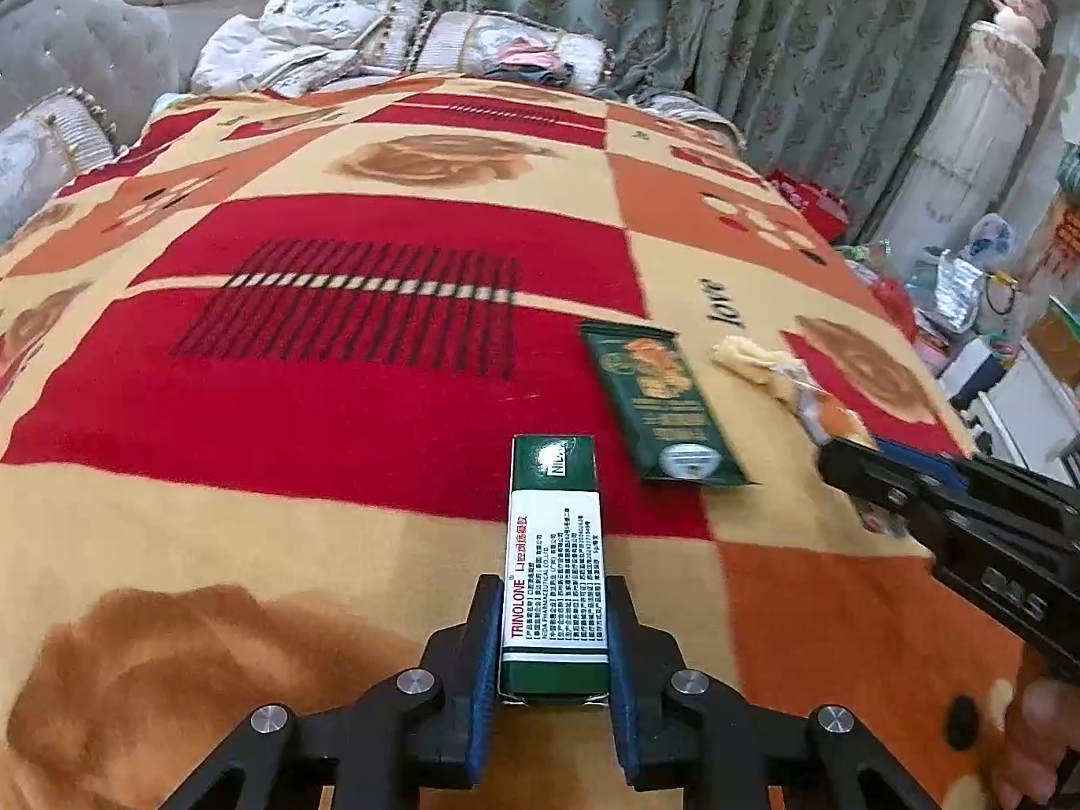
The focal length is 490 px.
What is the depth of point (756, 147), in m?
1.69
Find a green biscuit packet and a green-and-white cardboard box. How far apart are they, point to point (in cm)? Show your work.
Green biscuit packet: pixel (672, 432), depth ≈ 18.3 cm
Green-and-white cardboard box: pixel (554, 656), depth ≈ 9.7 cm
Offset across the image ≈ 7.2 cm
Depth offset = 18.3 - 9.7 = 8.6 cm
Distance = sqrt(offset across the image^2 + depth offset^2) = sqrt(7.2^2 + 8.6^2) = 11.2 cm
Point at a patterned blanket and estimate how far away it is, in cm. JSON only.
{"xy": [226, 411], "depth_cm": 15.7}
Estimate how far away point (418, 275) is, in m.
0.23
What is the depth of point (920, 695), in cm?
14.5
